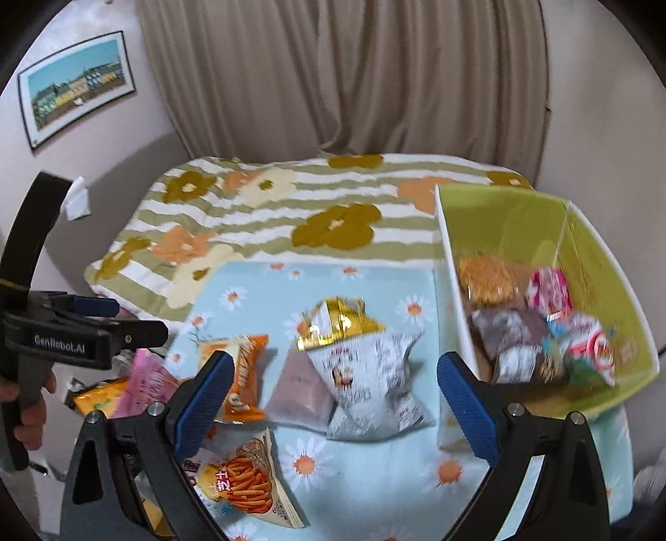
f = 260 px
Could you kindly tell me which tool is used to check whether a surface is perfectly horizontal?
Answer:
A spirit level
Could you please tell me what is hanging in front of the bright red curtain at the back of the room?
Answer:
The curtain at the back is actually beige-brown rather than bright red, and nothing is hanging in front of it.
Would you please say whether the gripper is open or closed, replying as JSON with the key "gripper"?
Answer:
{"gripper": "open"}
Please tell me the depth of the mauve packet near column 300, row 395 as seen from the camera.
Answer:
9.6 in
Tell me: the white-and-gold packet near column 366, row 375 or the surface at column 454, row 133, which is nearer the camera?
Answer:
the white-and-gold packet near column 366, row 375
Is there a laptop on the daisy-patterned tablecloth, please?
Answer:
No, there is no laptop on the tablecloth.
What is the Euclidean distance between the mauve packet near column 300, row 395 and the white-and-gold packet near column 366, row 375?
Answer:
3.1 in
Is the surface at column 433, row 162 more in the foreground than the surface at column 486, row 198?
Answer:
no
